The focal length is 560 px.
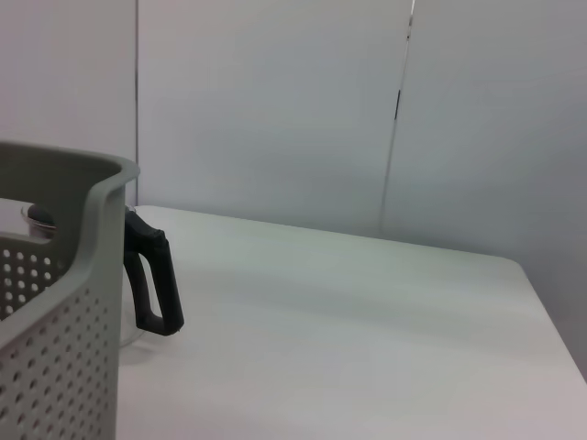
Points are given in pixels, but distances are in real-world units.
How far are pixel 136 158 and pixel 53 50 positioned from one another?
192 mm

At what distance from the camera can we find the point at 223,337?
527mm

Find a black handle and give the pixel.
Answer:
[151, 276]

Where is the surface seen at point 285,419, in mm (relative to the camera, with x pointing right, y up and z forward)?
(-1, -148, 424)

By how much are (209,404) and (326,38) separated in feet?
1.77

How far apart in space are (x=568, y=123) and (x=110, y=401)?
0.70m

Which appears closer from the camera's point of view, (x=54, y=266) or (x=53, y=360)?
(x=53, y=360)

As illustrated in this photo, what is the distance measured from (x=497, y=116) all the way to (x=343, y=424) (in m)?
0.53

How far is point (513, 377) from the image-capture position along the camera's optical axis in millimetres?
514

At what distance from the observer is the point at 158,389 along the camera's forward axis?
17.49 inches

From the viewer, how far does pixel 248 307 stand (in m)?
0.59

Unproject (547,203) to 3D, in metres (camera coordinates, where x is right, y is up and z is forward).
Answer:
(0.372, 0.029, 0.809)

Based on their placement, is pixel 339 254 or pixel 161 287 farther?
pixel 339 254

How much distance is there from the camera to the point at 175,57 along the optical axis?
0.82m

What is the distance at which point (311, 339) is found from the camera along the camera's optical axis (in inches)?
21.20

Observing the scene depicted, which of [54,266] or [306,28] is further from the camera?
[306,28]

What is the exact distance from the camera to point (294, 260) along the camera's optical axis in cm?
72.5

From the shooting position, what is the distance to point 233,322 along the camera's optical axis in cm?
55.7
